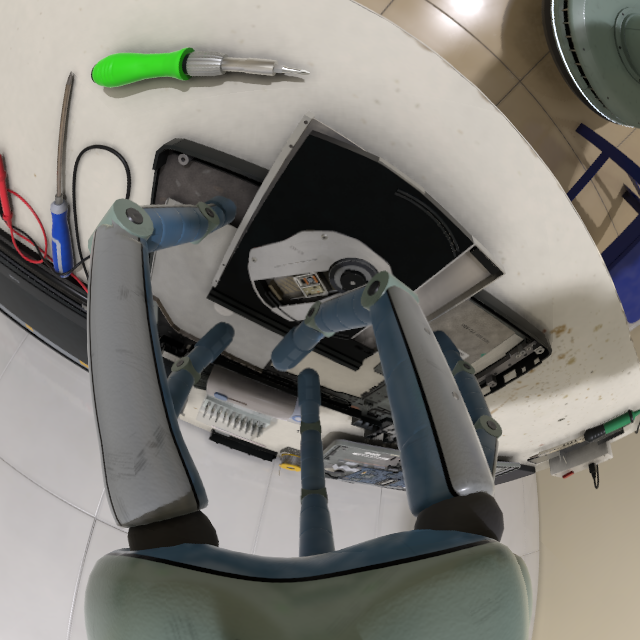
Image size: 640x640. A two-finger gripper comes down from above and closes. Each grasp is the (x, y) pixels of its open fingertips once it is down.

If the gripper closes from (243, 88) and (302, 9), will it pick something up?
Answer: No

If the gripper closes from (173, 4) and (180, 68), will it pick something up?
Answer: No

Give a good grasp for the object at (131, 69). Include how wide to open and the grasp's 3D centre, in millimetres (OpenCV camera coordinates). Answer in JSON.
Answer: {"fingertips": [[190, 96], [193, 29]], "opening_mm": 38, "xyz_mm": [-64, -127, 98]}

